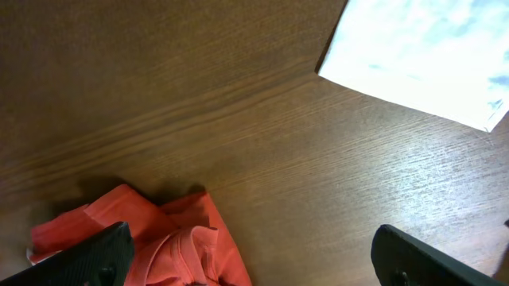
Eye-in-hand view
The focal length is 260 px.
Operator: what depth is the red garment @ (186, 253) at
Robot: 236 mm
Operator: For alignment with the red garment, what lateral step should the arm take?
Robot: Left by 61 mm
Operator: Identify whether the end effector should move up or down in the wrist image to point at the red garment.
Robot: Down
